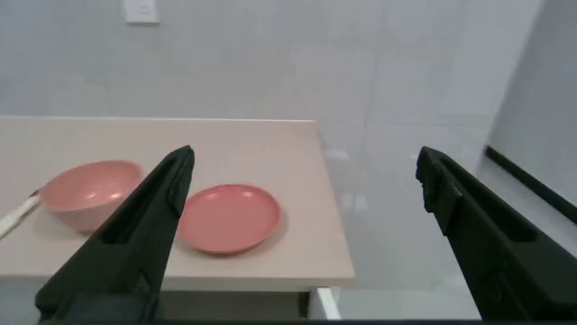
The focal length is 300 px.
(1) Report the depth value at the surface at (293, 83). I need it in cm. Round it.
Solution: 86
(2) Report the depth value at the surface at (30, 126). I need it in cm. Round it.
Solution: 83
(3) Report the depth value at the surface at (490, 177). I need it in cm. Round it.
Solution: 183
(4) Report the depth value at the surface at (189, 87). I need it in cm. Round it.
Solution: 87
(5) Report the depth value at the surface at (560, 80). I need it in cm. Round it.
Solution: 149
(6) Report the depth value at the surface at (340, 33). I need it in cm. Round it.
Solution: 79
(7) How far off is the surface at (436, 65) from the surface at (30, 126) in cm? Round it.
Solution: 116
